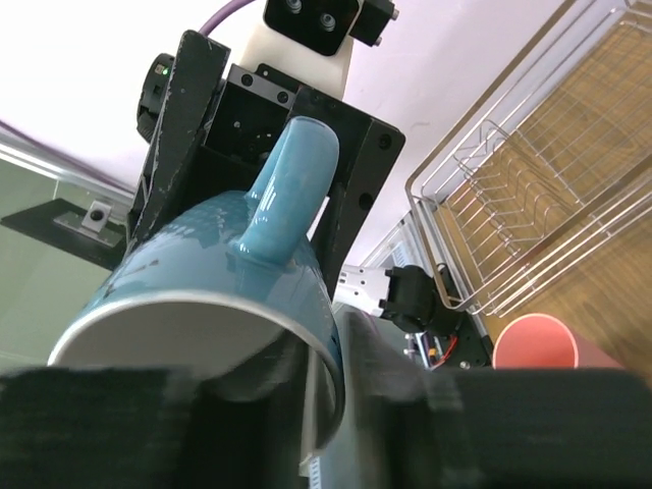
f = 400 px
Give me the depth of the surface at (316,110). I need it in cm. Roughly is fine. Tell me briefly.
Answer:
The surface at (316,110) has a depth from the camera of 21 cm.
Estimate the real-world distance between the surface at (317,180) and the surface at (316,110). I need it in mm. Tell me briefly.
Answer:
As the crow flies, the surface at (317,180) to the surface at (316,110) is 102 mm.
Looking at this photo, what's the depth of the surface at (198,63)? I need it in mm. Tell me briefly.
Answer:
Seen from the camera, the surface at (198,63) lies at a depth of 187 mm.
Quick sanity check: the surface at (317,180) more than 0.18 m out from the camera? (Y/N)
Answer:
N
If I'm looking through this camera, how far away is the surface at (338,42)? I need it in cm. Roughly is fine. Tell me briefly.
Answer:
From the lens, the surface at (338,42) is about 21 cm away.
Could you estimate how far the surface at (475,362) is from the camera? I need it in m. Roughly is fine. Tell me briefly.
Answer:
Looking through the camera, the surface at (475,362) is about 0.58 m away.
